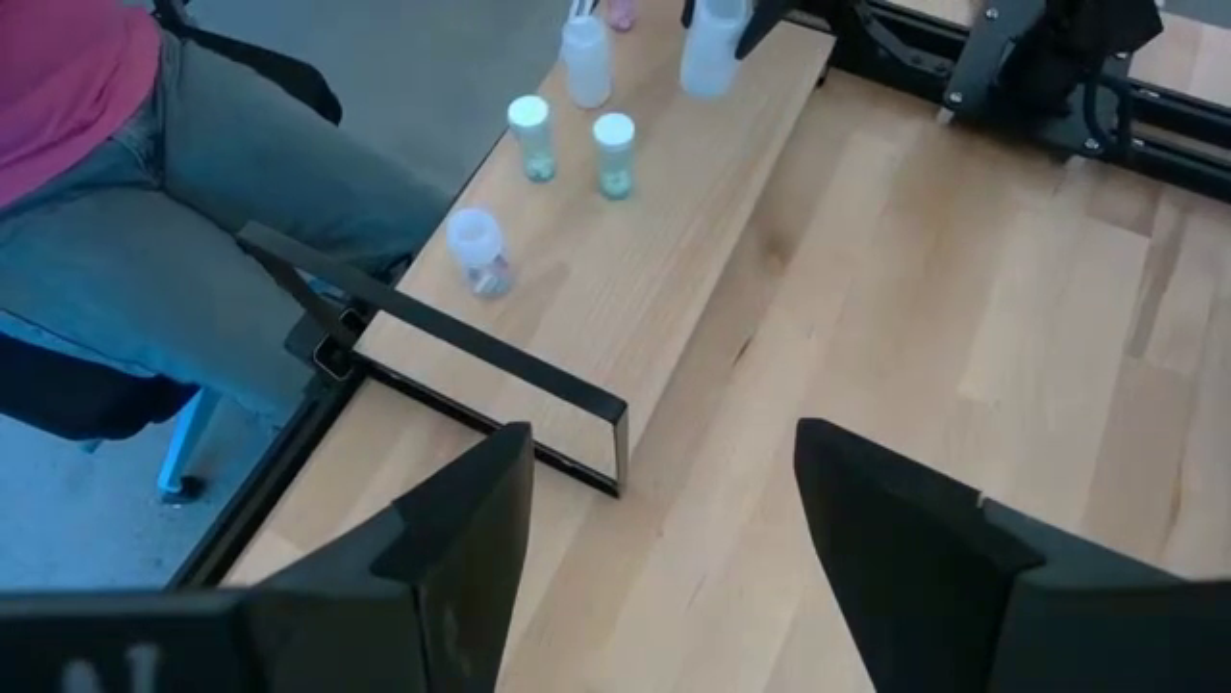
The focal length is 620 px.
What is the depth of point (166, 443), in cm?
126.2
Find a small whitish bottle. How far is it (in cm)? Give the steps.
Location: (472, 230)
Opposite edges: (457, 260), (502, 245)
Span in pixels = √((502 − 457)² + (260 − 245)²) = 47 px
Real span ≈ 2.9 cm
Distance = focal length × real span / span in pixels = 620 × 2.9 / 47 = 38.3 cm
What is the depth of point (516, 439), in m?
0.094
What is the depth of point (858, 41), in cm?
52.0
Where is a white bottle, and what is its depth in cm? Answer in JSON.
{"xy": [583, 37], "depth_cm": 43.3}
